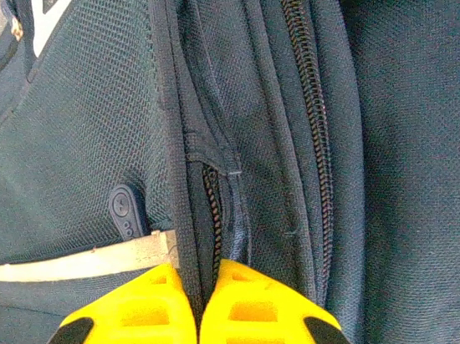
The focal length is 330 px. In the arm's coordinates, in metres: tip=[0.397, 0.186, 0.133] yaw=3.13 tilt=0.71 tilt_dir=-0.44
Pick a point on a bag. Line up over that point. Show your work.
Bag: pixel (266, 100)
Spot straight below the gripper: (223, 262)
Gap right in the image ≈ 0.006 m
Gap up in the image ≈ 0.051 m
Image right, in the arm's axes = (cos(yaw), sin(yaw)) = (cos(3.13), sin(3.13)) = (-1.000, 0.012)
Image up, in the arm's axes = (-sin(yaw), cos(yaw)) = (-0.012, -1.000)
Move = gap right · image right + gap up · image up = 0.006 · (-1.000, 0.012) + 0.051 · (-0.012, -1.000) = (-0.007, -0.051) m
Target = tip + move = (0.397, 0.186) + (-0.007, -0.051) = (0.390, 0.135) m
Distance to move = √((-0.007)² + (-0.051)²) = 0.051 m
Lined up to begin with (within 0.02 m)? 0.051 ≥ 0.02, so no
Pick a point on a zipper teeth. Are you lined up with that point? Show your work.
Zipper teeth: pixel (208, 173)
Spot straight below the gripper: (223, 262)
Gap right in the image ≈ 0.002 m
Gap up in the image ≈ 0.031 m
Image right, in the arm's axes = (cos(yaw), sin(yaw)) = (cos(3.13), sin(3.13)) = (-1.000, 0.012)
Image up, in the arm's axes = (-sin(yaw), cos(yaw)) = (-0.012, -1.000)
Move = gap right · image right + gap up · image up = 0.002 · (-1.000, 0.012) + 0.031 · (-0.012, -1.000) = (-0.002, -0.031) m
Target = tip + move = (0.397, 0.186) + (-0.002, -0.031) = (0.395, 0.155) m
Distance to move = √((-0.002)² + (-0.031)²) = 0.031 m
Lined up (within 0.02 m)? 0.031 ≥ 0.02, so no
